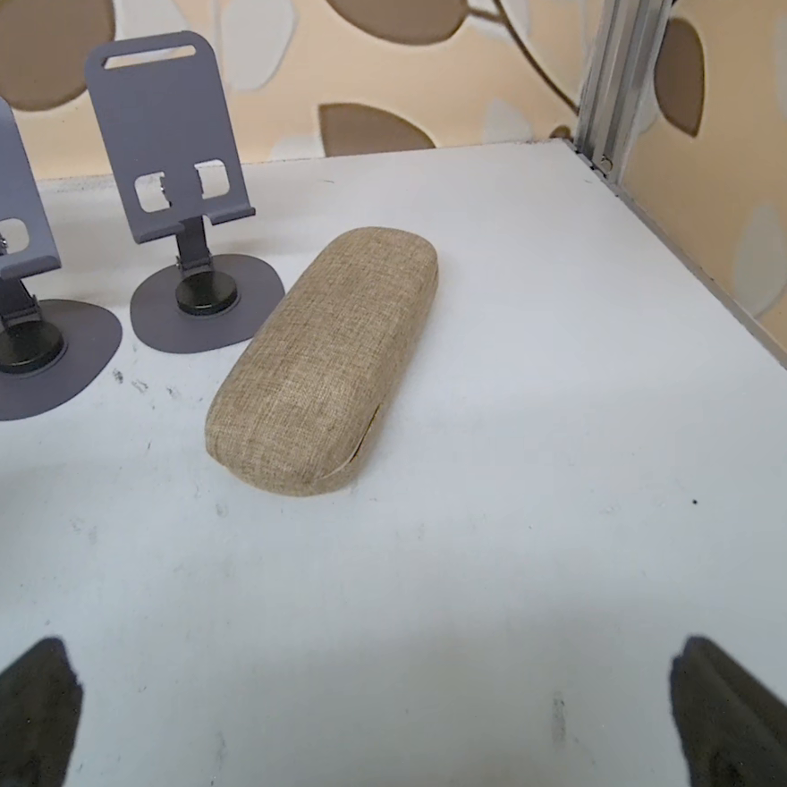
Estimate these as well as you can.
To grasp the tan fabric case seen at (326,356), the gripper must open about 6.4 centimetres.
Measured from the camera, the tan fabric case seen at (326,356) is 24.5 centimetres away.
